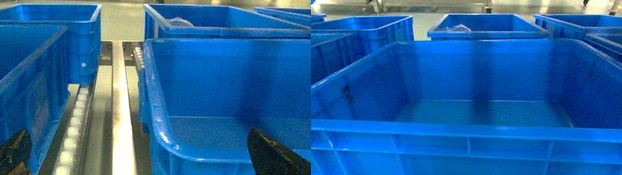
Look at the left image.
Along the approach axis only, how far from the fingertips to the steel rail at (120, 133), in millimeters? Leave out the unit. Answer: 273
